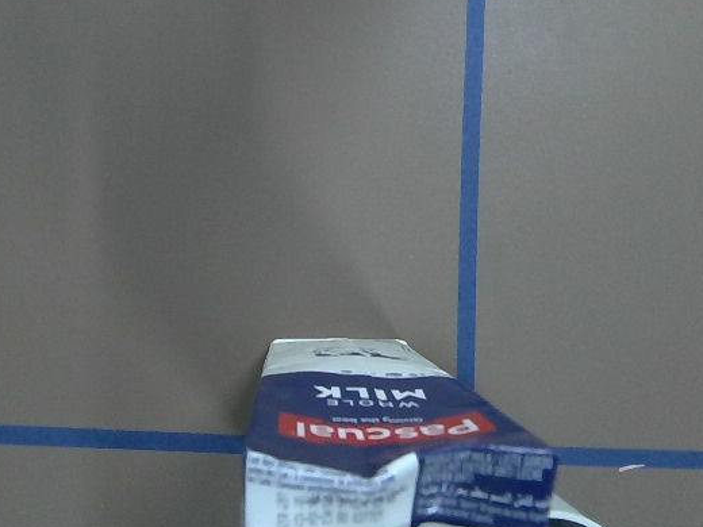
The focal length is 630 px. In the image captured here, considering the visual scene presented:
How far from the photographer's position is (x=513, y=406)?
0.357 m

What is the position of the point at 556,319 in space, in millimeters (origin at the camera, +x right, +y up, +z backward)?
(115, -31, -360)

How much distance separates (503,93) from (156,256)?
0.703 feet

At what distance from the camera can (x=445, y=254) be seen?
35.4 centimetres

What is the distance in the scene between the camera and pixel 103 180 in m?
0.335

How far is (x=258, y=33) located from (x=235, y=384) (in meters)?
0.194

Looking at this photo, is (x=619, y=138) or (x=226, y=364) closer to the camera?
(x=226, y=364)

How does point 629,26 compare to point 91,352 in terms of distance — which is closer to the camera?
point 91,352

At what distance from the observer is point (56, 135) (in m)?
0.332

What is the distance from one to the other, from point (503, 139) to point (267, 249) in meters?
0.147

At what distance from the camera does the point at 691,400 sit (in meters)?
0.367

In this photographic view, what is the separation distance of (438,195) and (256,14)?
0.143m

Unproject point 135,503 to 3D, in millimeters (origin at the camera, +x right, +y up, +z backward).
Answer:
(-115, -128, -335)

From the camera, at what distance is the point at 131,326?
33.6 cm

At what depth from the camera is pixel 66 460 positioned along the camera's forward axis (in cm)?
33.1

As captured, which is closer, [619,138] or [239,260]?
[239,260]

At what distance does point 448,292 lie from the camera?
13.92 inches

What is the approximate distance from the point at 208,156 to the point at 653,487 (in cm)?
31.1

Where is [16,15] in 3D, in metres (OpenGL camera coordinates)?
(-0.182, 0.135, -0.331)

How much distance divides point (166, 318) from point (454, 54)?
0.713 feet

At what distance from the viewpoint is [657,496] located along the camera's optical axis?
365 millimetres
